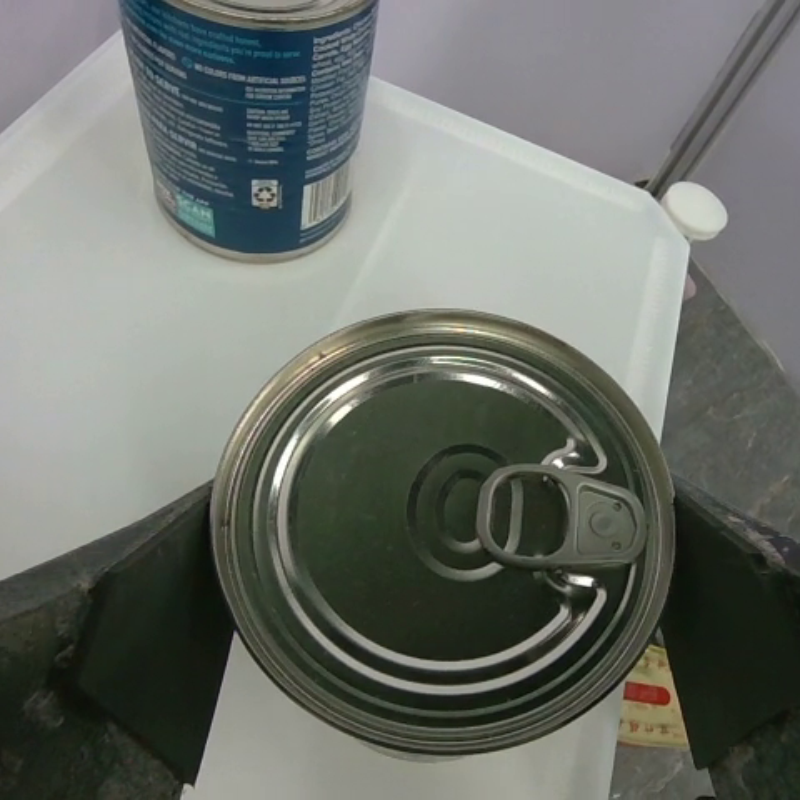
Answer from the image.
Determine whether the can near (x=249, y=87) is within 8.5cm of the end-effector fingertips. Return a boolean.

false

